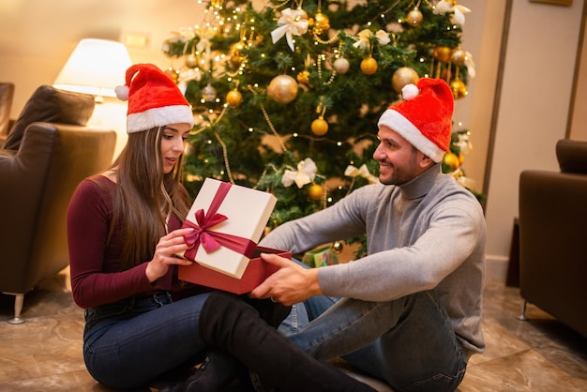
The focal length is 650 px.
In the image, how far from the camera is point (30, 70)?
13.6 ft

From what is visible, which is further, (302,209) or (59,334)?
(302,209)

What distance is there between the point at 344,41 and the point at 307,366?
170 cm

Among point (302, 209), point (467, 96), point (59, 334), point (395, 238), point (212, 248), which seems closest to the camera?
point (212, 248)

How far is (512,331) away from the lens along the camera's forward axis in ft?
9.46

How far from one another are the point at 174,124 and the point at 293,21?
1146mm

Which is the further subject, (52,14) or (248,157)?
(52,14)

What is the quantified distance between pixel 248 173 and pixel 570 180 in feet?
4.79

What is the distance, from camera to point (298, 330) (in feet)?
6.27

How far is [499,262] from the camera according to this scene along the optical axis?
156 inches

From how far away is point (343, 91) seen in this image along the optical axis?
2.87 meters

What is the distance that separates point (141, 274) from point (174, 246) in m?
0.12

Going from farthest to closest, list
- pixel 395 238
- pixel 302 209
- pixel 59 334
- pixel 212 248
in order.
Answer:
pixel 302 209 > pixel 59 334 > pixel 395 238 > pixel 212 248

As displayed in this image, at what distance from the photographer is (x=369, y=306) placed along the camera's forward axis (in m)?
1.64

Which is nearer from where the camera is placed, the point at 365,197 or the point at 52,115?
the point at 365,197

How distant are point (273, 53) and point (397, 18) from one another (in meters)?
0.61

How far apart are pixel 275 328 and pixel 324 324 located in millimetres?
129

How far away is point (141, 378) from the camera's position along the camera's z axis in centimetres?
165

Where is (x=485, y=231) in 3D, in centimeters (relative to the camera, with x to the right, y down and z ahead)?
(52, 10, 177)

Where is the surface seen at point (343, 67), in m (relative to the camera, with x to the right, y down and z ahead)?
(0.21, -0.55, 2.78)

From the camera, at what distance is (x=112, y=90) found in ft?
12.6

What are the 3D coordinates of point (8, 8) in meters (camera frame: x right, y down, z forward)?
(-1.78, -1.17, 4.08)

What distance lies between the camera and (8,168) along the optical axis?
7.55ft
